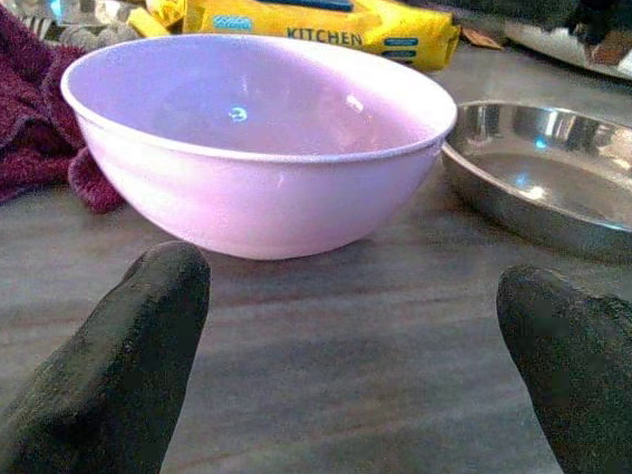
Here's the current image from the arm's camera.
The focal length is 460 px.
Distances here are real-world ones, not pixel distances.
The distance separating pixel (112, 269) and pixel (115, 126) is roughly 2.6 inches.
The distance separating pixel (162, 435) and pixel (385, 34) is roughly 14.5 inches.
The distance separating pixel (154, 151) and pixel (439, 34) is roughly 13.4 inches.
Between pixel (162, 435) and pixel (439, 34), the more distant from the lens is pixel (439, 34).
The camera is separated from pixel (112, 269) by 6.6 inches.
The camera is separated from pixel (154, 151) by 4.8 inches.
